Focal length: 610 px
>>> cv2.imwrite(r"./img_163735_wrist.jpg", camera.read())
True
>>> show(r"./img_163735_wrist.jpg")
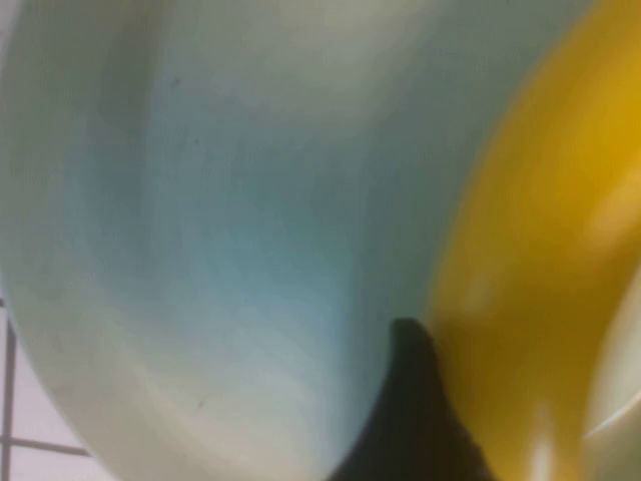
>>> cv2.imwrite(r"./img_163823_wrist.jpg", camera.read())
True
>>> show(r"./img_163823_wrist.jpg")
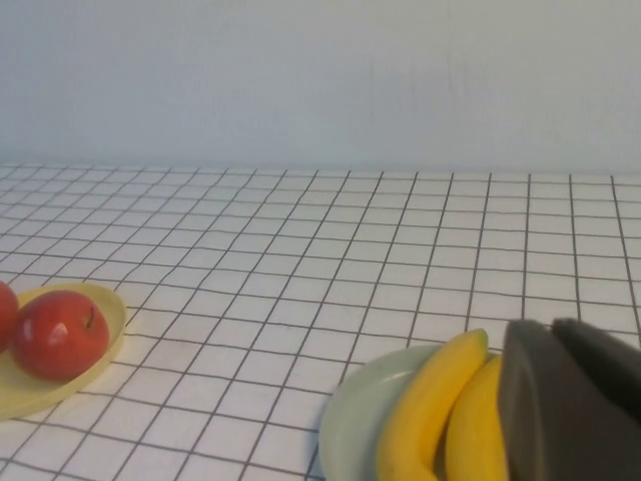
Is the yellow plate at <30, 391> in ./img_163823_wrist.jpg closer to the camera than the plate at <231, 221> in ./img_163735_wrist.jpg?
Nope.
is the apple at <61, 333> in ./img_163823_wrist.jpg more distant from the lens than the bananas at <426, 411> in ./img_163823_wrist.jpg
Yep.
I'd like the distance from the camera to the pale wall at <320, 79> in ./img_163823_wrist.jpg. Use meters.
0.780 m.
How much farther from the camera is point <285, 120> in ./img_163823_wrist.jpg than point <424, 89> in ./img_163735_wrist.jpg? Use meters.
0.684 m.
